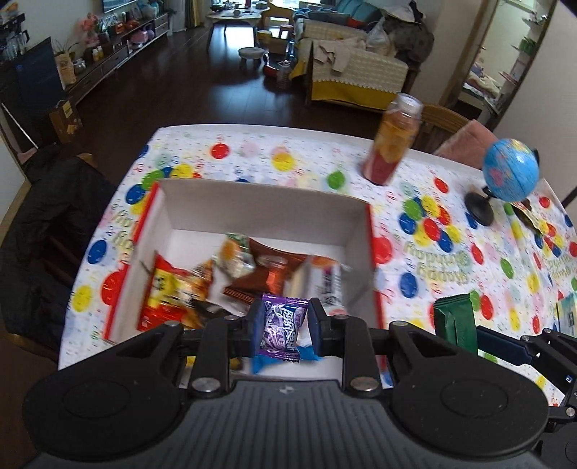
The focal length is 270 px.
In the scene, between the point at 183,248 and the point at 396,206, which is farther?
the point at 396,206

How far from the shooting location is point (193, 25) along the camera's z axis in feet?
10.298

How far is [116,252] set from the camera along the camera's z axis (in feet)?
1.200

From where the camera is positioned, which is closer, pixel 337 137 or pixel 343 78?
pixel 337 137

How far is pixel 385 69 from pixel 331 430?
2.064 meters

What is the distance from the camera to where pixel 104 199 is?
1.715 ft

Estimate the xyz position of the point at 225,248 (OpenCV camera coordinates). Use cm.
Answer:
(-8.3, 1.1, 36.6)

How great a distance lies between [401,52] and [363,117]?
2.131 ft

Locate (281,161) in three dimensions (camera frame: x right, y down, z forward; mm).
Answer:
(-8, -155, 512)

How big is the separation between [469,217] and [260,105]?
6.063ft

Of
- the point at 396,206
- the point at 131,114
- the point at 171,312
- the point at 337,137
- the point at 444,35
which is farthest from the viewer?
the point at 131,114

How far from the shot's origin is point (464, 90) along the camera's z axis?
2.316 meters

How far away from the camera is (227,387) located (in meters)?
0.062

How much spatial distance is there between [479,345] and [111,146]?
2061mm

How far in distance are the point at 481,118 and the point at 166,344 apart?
352.7cm

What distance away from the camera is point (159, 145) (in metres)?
0.503

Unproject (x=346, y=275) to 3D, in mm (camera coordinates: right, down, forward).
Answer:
(87, 49, 380)

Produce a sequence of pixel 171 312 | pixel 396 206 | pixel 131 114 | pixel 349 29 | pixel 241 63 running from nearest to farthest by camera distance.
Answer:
pixel 171 312 < pixel 396 206 < pixel 131 114 < pixel 349 29 < pixel 241 63

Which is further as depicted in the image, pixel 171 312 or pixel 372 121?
pixel 372 121

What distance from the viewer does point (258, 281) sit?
327mm

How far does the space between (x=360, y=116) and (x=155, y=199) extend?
2.042 meters

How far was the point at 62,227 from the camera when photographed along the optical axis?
427 mm

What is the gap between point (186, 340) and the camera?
3.52 inches
